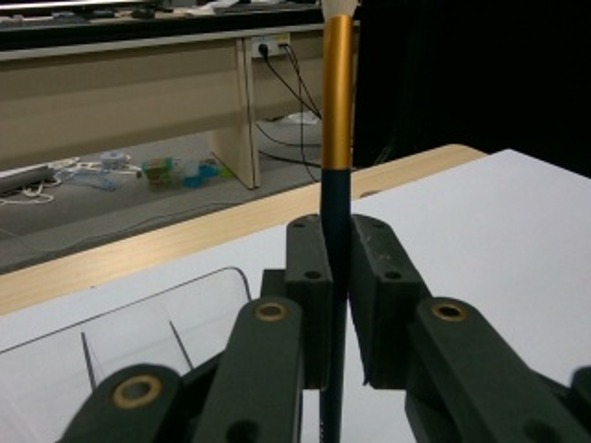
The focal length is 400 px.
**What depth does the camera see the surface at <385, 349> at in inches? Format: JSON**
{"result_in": 3.1}

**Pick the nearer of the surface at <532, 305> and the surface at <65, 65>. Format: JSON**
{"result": "surface at <532, 305>"}

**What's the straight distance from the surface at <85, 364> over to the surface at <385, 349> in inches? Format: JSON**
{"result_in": 7.0}

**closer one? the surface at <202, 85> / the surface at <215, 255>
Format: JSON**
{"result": "surface at <215, 255>"}

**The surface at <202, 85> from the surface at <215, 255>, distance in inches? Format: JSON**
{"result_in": 51.4}

